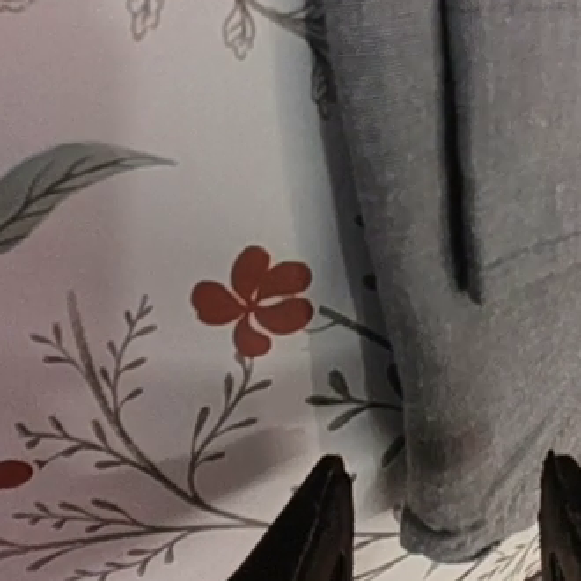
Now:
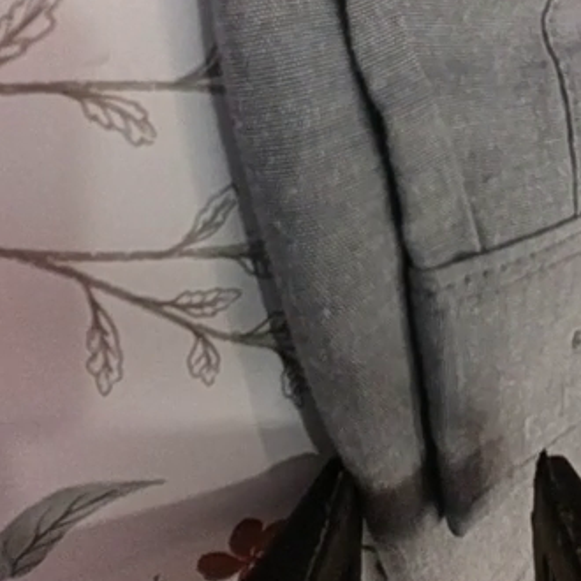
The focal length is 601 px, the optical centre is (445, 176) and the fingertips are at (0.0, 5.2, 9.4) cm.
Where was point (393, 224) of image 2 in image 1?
out of view
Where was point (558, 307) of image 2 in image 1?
out of view
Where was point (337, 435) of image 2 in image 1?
[355, 126]
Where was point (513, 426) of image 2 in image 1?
[543, 186]
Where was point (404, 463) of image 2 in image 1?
[421, 178]
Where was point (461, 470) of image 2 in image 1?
[486, 214]
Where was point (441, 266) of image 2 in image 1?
out of view
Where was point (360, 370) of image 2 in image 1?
[387, 47]
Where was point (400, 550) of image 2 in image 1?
[412, 303]
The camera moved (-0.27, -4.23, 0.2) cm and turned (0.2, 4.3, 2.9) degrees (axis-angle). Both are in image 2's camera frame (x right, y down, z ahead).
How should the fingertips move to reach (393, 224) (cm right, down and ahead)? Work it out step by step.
Same point in image 1: out of view, so can't triangulate
Estimated depth: about 7.8 cm
Right of the camera = (x - centre x) * depth / focal length = (393 - 445) * 7.8 / 601 = -0.7 cm
Down from the camera = (y - centre y) * depth / focal length = (224 - 176) * 7.8 / 601 = 0.6 cm
From the fingertips = (right, down, depth) - fingertips = (-0.7, 0.6, 7.8) - (0.0, 5.2, 9.4) = (-0.7, -4.6, -1.6) cm
Is that point where the fingertips would close? no
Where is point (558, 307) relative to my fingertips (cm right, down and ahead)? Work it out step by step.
Same point in image 1: out of view, so can't triangulate
Estimated depth: about 9.8 cm
Right of the camera = (x - centre x) * depth / focal length = (558 - 445) * 9.8 / 601 = 1.8 cm
Down from the camera = (y - centre y) * depth / focal length = (307 - 176) * 9.8 / 601 = 2.1 cm
From the fingertips = (right, down, depth) - fingertips = (1.8, 2.1, 9.8) - (0.0, 5.2, 9.4) = (1.8, -3.1, 0.4) cm
Is that point where the fingertips would close? no
